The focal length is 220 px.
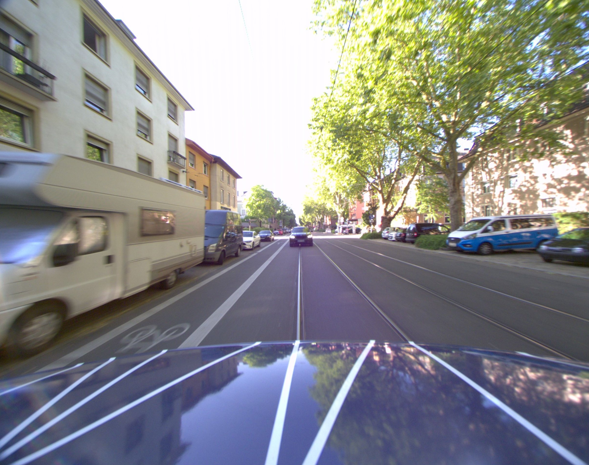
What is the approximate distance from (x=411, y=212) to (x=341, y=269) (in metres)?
42.1

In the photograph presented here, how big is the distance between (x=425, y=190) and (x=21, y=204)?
135 ft

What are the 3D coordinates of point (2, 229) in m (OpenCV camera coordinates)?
(-4.29, -0.05, 3.32)

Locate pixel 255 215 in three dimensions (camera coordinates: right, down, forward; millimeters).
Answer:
(-10386, -4719, 59285)

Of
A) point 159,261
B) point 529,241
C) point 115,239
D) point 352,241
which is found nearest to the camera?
point 115,239

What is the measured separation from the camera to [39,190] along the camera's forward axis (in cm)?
286

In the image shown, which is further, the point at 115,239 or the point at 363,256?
the point at 363,256

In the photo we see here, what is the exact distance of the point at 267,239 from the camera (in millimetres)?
26860

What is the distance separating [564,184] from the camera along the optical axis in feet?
59.7

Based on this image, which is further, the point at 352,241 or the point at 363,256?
the point at 352,241

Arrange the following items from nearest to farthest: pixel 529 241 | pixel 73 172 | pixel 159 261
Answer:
pixel 73 172 < pixel 159 261 < pixel 529 241

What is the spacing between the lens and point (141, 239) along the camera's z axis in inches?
191

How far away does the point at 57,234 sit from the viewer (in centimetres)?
333

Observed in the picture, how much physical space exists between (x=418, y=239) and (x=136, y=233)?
17377 mm

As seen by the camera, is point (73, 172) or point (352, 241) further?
point (352, 241)

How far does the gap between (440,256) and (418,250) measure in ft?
9.94

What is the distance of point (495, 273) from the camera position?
309 inches

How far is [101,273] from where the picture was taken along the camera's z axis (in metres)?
3.90

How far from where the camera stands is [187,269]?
6.92 metres

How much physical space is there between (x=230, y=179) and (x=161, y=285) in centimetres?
2846

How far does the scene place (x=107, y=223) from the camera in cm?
413

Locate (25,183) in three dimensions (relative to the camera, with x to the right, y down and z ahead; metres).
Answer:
(-3.34, -0.61, 2.80)

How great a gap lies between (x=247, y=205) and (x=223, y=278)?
176 feet
